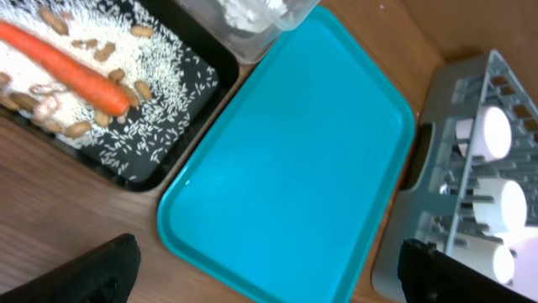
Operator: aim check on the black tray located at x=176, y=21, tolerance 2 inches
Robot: no
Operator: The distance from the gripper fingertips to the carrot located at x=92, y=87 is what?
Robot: about 9.7 inches
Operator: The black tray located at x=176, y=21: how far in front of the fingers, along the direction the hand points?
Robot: about 10.6 inches
